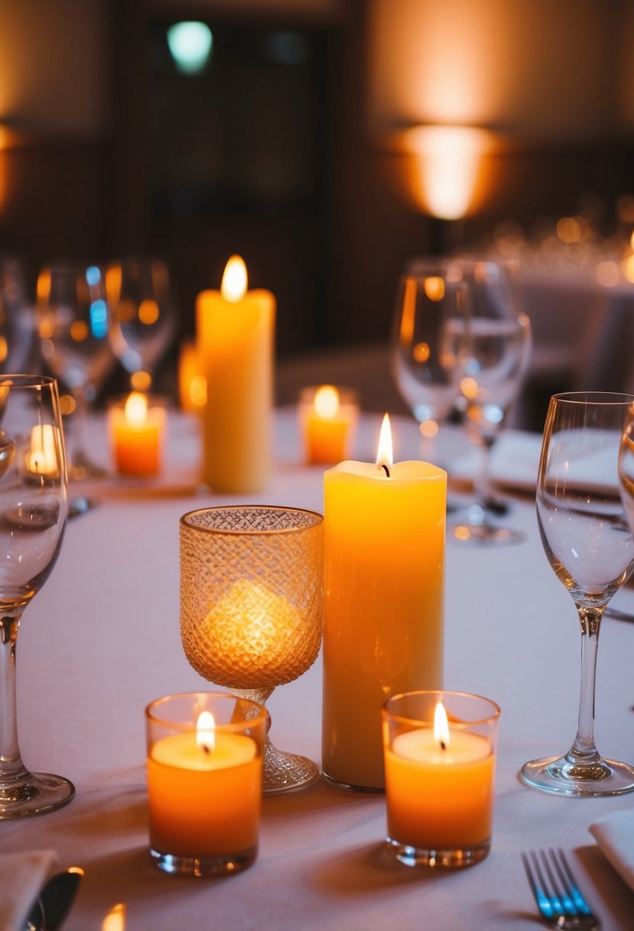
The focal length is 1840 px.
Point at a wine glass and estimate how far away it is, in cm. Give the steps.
Position in the image: (487, 376)
Edges: (484, 541), (490, 262)
Size in pixels = sqrt((490 - 484)**2 + (541 - 262)**2) = 279 px
Actual size ~ 21.1 cm
Depth = focal length * actual size / size in pixels = 1840 * 21.1 / 279 = 139.2 cm
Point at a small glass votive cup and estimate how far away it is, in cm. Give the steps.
Position in the image: (205, 781)
Edges: (203, 874), (206, 692)
Size in pixels = sqrt((206 - 203)**2 + (874 - 692)**2) = 182 px
Actual size ~ 8.4 cm
Depth = focal length * actual size / size in pixels = 1840 * 8.4 / 182 = 84.9 cm
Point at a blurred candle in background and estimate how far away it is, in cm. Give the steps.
Position in the image: (237, 382)
Edges: (235, 255), (237, 491)
Size in pixels = sqrt((237 - 235)**2 + (491 - 255)**2) = 236 px
Actual size ~ 18.7 cm
Depth = focal length * actual size / size in pixels = 1840 * 18.7 / 236 = 145.8 cm
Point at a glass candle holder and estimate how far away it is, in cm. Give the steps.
Position in the image: (253, 608)
Edges: (239, 507), (278, 792)
Size in pixels = sqrt((278 - 239)**2 + (792 - 507)**2) = 288 px
Actual size ~ 14.3 cm
Depth = focal length * actual size / size in pixels = 1840 * 14.3 / 288 = 91.4 cm
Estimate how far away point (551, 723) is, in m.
1.010
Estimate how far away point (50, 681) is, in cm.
105.8
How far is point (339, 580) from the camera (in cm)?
92.5
